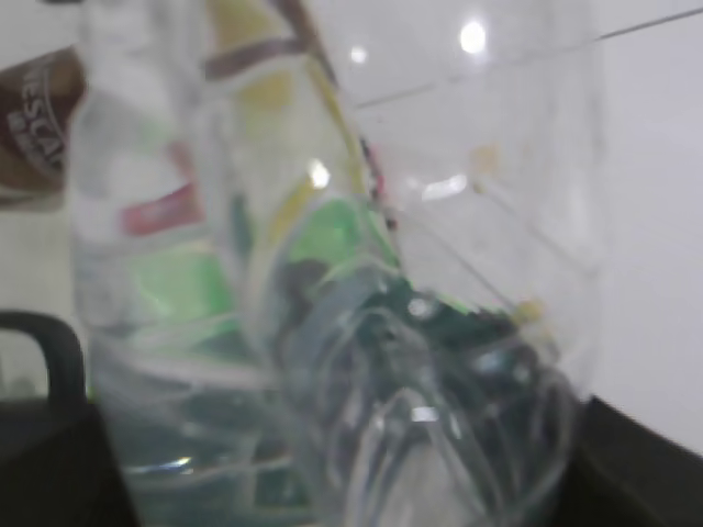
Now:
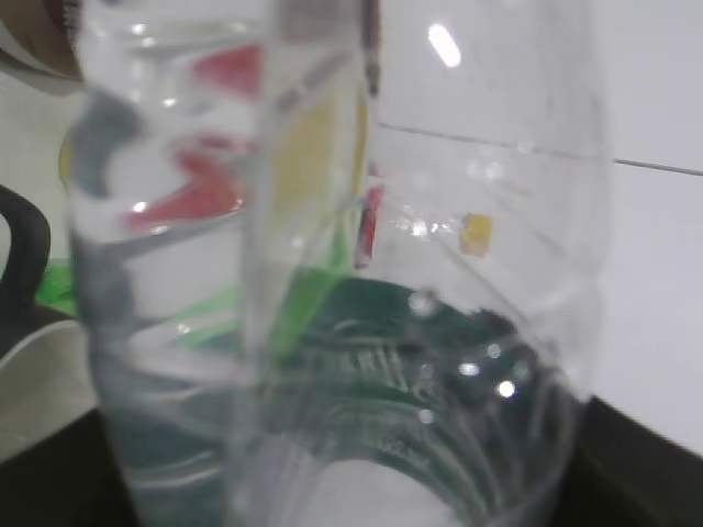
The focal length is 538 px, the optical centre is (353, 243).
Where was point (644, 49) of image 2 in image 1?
out of view
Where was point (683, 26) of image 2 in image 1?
out of view
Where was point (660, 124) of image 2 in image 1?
out of view
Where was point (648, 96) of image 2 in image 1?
out of view
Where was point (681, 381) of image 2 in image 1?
out of view
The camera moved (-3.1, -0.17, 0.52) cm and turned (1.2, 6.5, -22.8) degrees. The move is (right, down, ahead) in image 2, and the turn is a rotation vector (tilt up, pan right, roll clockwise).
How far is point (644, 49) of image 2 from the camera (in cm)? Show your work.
Match in image 1: out of view, so can't triangulate
Depth ≈ 46.1 cm
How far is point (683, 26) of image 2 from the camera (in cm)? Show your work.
Match in image 1: out of view, so can't triangulate
Depth ≈ 46.9 cm
